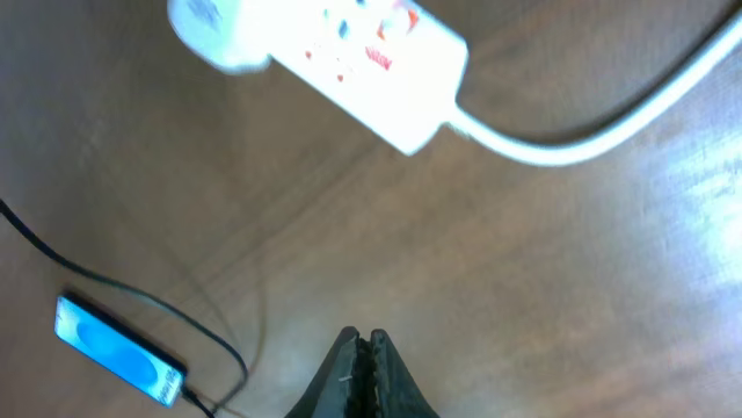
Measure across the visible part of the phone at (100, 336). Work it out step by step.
Physical size ≈ 15.9 cm
Opposite edges: (57, 308), (179, 387)
Apparent size = √((179 − 57)² + (387 − 308)²) = 145 px
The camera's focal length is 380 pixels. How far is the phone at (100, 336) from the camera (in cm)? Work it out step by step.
Depth = focal length × physical size ÷ apparent size = 380 × 15.9 ÷ 145 = 41.7 cm
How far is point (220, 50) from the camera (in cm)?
19.9
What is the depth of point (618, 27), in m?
0.193
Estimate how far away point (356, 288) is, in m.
0.301
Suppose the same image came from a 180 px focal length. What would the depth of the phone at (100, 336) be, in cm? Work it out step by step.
Depth = focal length × physical size ÷ apparent size = 180 × 15.9 ÷ 145 = 19.7 cm
